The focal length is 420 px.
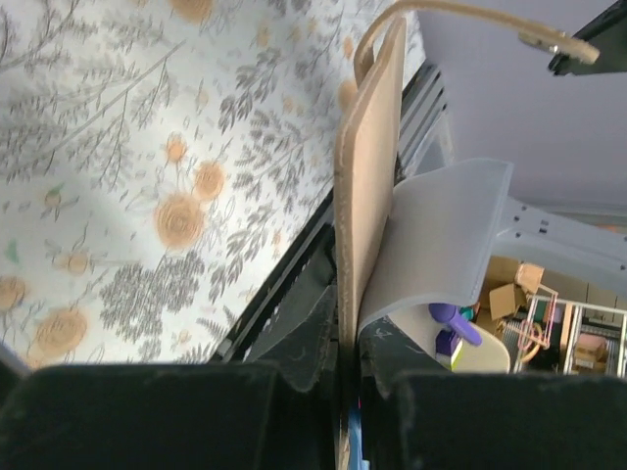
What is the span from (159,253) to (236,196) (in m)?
0.085

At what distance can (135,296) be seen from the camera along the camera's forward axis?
0.311m

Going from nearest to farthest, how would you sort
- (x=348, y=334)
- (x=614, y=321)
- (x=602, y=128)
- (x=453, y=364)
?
(x=348, y=334) → (x=602, y=128) → (x=453, y=364) → (x=614, y=321)

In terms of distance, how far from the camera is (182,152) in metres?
0.329

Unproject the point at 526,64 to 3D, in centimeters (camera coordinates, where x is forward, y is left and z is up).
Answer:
(61.7, -32.8, 26.3)

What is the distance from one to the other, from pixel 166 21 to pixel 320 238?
25.8 cm

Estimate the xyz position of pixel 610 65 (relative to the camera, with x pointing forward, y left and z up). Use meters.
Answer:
(0.170, -0.129, 0.074)

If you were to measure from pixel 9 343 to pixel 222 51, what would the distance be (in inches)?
9.86

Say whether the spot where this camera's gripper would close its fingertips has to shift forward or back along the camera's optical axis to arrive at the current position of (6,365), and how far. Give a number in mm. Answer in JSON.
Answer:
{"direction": "forward", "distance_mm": 58}

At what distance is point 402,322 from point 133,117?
0.515 metres

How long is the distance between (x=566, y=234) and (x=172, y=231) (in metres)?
0.382

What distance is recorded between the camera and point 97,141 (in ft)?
0.918

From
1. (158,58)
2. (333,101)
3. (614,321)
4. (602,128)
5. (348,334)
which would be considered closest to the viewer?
(348,334)

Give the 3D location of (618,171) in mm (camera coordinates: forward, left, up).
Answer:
(660, -516, 107)

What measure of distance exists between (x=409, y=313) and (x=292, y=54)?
0.458 metres

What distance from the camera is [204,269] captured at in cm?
35.7

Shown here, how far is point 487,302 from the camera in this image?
323.4 cm

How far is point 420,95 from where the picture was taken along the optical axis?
0.649 metres

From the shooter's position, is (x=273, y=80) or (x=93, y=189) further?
(x=273, y=80)

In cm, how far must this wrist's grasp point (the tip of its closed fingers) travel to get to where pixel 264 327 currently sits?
28.9

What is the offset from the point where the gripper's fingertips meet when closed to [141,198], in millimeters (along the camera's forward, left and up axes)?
(158, 132, 46)

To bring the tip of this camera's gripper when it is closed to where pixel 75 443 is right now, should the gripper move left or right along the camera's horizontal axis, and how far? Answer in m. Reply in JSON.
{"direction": "left", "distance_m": 0.030}

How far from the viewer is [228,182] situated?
1.206 feet

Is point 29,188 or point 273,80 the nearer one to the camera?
point 29,188

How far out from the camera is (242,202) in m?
0.382

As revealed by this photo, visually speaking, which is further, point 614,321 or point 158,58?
point 614,321

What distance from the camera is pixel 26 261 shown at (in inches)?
10.12
